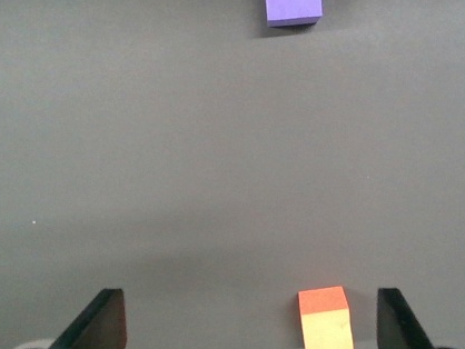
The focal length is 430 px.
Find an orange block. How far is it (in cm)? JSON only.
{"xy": [324, 306], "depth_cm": 55.1}
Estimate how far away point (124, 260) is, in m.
0.590
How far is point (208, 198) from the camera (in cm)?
57.5
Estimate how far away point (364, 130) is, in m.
0.558
